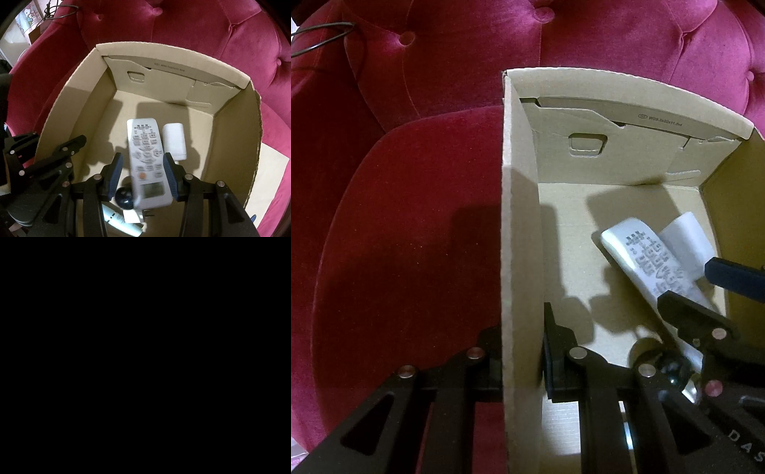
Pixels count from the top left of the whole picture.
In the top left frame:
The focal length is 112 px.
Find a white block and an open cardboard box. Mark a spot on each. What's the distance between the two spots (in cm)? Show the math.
White block: at (174, 140), depth ≈ 14.1 cm
Open cardboard box: at (172, 54), depth ≈ 10.7 cm
Gap in the image plane ≈ 10.1 cm
Depth gap = 14.1 − 10.7 = 3.4 cm
Total distance = √(gap in the image plane² + depth gap²) = √(10.1² + 3.4²) = 10.7 cm
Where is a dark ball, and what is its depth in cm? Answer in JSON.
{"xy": [124, 198], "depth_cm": 12.9}
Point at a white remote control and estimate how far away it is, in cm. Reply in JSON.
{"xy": [148, 160], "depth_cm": 14.3}
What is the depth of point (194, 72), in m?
0.118
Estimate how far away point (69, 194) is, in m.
0.050
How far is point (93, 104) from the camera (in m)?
0.167
